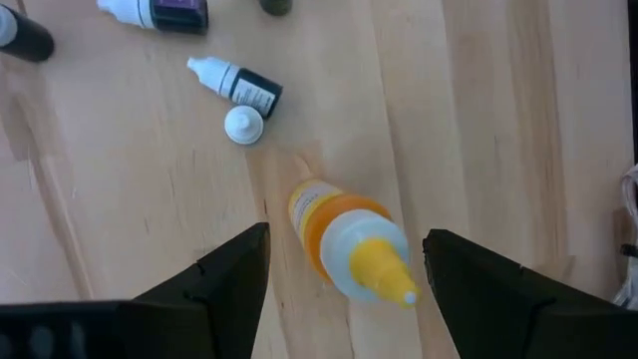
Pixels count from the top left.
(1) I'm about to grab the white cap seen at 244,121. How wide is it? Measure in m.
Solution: 0.017 metres.
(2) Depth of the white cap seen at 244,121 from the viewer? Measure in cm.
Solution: 14.3 centimetres.
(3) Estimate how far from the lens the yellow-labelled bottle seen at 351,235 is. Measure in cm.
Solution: 10.0 centimetres.
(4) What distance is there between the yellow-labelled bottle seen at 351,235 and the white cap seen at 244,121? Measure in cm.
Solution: 7.5 centimetres.
